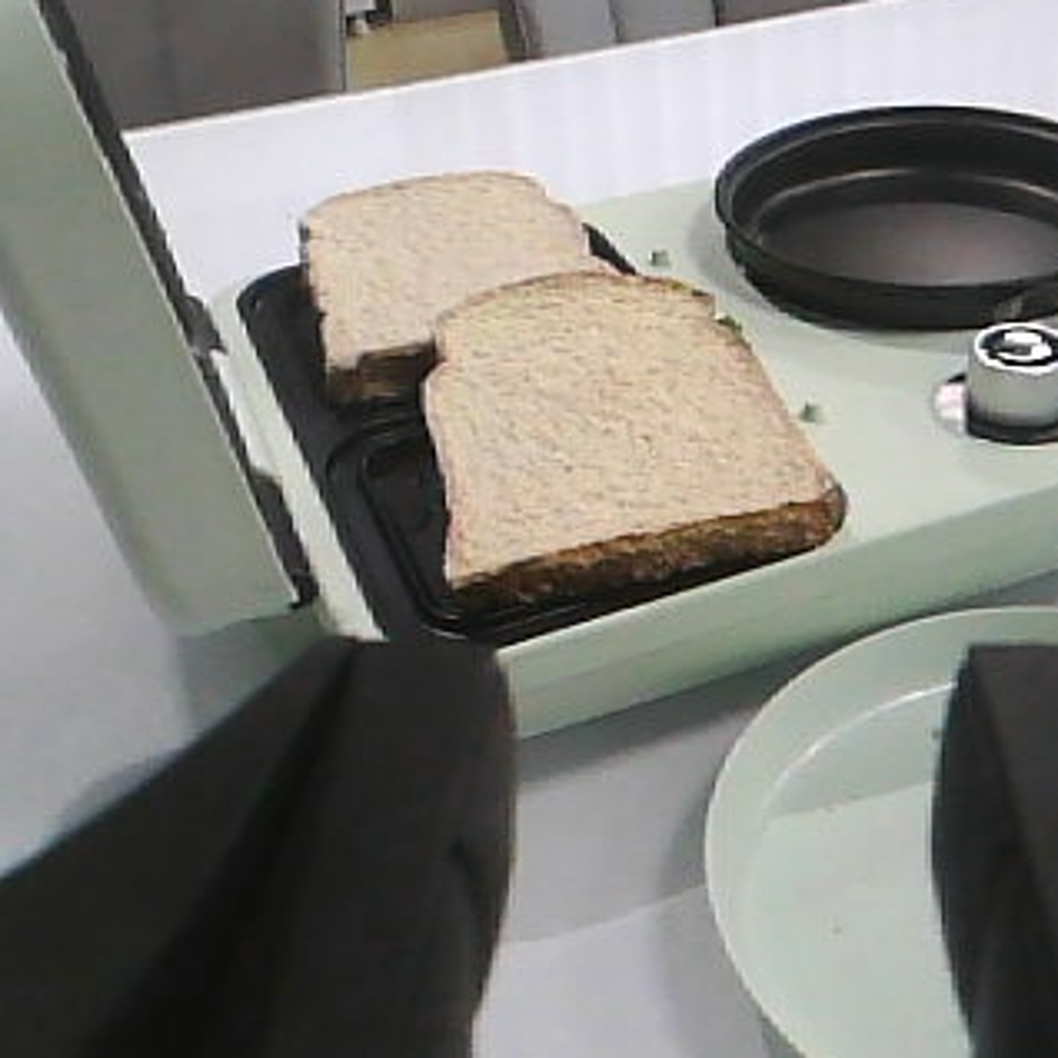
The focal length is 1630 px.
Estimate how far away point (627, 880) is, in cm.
42.3
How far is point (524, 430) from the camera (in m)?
0.47
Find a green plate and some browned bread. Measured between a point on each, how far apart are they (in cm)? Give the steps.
Green plate: at (820, 880), depth ~ 41.3 cm
Browned bread: at (620, 444), depth ~ 46.6 cm
Offset across the image ~ 12.1 cm
Depth offset = 46.6 - 41.3 = 5.3 cm
Total distance = sqrt(offset across the image**2 + depth offset**2) = sqrt(12.1**2 + 5.3**2) = 13.2 cm
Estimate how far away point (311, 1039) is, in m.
0.08
